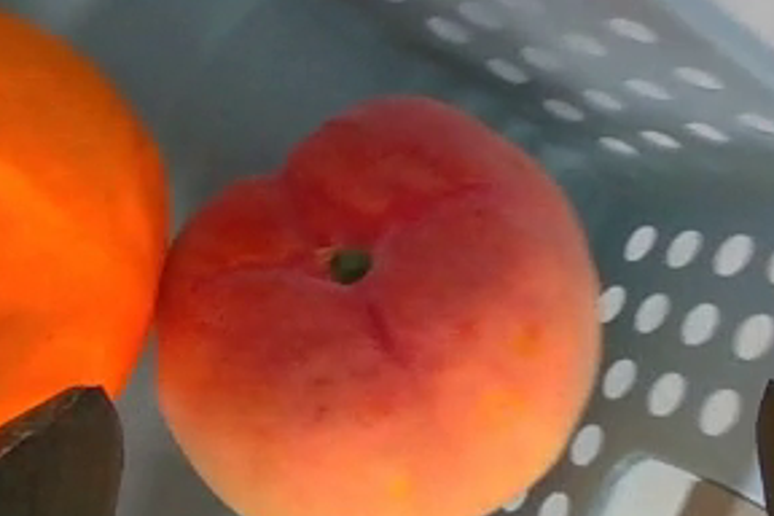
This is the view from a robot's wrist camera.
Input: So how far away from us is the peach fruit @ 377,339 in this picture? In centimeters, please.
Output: Roughly 17.9 centimeters.
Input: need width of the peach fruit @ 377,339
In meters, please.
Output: Somewhere near 0.076 meters.
